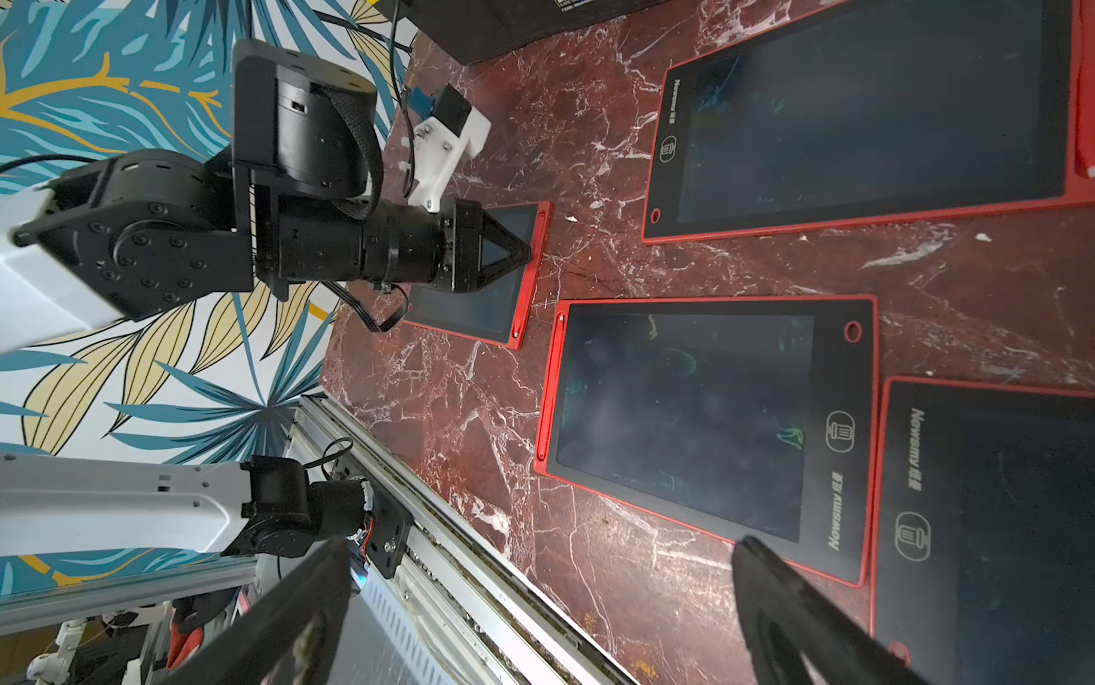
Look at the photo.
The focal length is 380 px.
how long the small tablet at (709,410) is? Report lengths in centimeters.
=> 22.3 cm
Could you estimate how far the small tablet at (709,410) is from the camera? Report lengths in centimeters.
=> 25.5 cm
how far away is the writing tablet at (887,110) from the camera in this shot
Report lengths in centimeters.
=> 22.3 cm
